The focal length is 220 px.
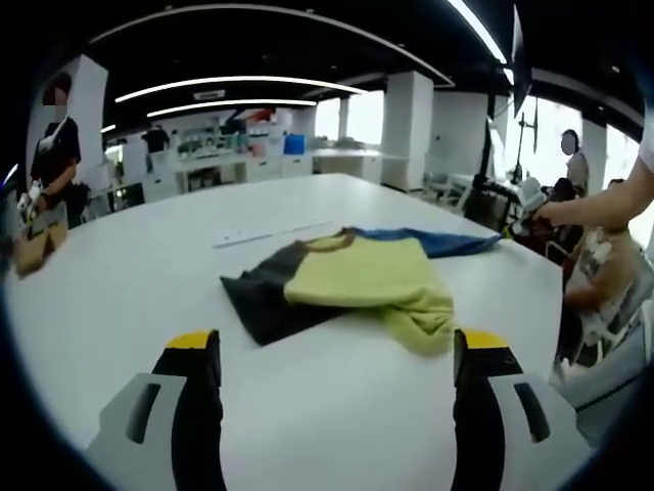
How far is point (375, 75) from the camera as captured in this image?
391.1cm

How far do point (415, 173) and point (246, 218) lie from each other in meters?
4.15

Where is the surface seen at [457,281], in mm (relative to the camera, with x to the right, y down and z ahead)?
(219, 73, 344)

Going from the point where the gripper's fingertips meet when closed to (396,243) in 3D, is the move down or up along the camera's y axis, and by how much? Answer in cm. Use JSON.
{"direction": "up", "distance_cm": 4.5}

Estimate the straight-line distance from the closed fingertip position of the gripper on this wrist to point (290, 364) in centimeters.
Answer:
12.1

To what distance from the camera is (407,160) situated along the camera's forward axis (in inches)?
149.37

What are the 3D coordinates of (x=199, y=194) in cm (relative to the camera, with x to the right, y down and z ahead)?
(-58.3, -19.8, 78.3)

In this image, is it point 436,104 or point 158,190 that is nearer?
point 158,190

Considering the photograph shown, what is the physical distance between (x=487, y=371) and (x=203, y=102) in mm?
7135

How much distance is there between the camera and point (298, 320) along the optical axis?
0.26 meters

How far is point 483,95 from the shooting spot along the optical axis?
121.27 inches

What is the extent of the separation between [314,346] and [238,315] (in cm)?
10.9

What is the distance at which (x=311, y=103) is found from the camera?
5831 mm

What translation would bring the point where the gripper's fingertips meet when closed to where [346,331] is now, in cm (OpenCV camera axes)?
(1.6, 6.0, 12.4)

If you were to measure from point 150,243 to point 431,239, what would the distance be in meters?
0.70

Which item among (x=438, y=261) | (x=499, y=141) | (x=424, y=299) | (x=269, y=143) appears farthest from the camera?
(x=269, y=143)

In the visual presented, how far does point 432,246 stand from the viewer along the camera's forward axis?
1.477 ft

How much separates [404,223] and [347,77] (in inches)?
218.34

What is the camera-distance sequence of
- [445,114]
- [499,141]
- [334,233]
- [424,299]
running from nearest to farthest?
[424,299], [334,233], [499,141], [445,114]

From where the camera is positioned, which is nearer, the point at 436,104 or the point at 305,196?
the point at 305,196

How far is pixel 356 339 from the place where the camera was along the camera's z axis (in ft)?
0.79

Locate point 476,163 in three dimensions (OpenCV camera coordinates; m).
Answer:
(2.982, -1.656, 3.689)

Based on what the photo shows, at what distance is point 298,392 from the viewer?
17.2cm

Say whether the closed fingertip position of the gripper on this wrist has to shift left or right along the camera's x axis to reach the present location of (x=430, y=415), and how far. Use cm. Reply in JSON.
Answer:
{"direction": "right", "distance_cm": 9.4}

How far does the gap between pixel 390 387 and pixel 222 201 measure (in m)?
0.75

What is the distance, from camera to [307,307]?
274 mm
